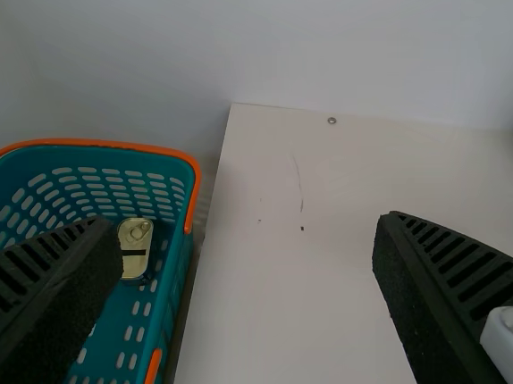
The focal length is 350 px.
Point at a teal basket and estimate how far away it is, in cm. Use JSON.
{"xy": [178, 243], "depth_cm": 37.7}
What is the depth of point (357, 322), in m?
0.410
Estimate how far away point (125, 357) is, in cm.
49.2
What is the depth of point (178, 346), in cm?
40.8
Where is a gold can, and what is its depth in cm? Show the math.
Location: (135, 246)
Edge pixels: (135, 218), (135, 279)
Apparent size = 279 − 218 = 61 px
Actual size ≈ 9.9 cm
Depth = focal length × actual size ÷ apparent size = 350 × 9.9 ÷ 61 = 56.8 cm
